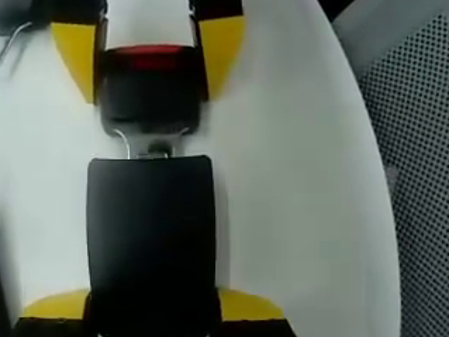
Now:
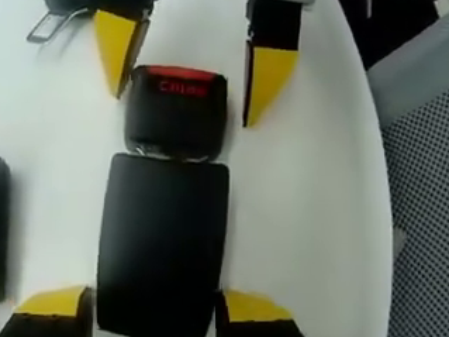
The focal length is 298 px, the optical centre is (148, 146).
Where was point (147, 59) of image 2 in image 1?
hidden
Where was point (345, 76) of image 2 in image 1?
[310, 34]
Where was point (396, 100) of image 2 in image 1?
[368, 49]
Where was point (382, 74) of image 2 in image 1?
[348, 22]
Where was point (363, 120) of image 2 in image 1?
[338, 76]
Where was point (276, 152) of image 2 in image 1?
[251, 131]
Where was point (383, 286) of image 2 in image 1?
[388, 245]
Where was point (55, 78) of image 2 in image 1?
[11, 101]
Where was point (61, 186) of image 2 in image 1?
[39, 213]
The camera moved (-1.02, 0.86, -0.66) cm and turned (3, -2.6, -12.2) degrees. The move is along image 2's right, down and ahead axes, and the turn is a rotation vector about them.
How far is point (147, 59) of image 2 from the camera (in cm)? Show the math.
Same point in image 1: hidden, so can't triangulate
Depth: about 18.4 cm
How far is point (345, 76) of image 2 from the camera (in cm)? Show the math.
Same point in image 1: (310, 34)
Lens distortion: too large to triangulate
Depth: about 18.1 cm
